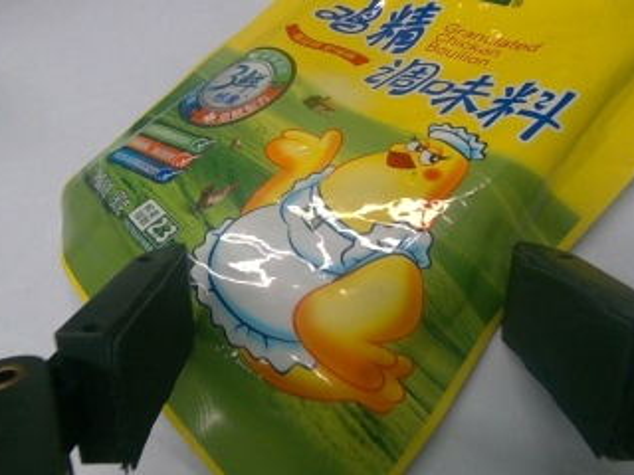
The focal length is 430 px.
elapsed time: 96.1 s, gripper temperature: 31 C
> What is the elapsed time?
96.1 s
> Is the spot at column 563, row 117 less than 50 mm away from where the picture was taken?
No.
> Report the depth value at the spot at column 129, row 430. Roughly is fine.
Depth: 63 mm.
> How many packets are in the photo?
There is one packet.
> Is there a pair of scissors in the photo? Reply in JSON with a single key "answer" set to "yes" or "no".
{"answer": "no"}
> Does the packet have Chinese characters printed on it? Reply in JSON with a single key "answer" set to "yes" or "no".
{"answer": "yes"}
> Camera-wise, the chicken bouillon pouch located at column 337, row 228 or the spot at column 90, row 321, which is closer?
the spot at column 90, row 321
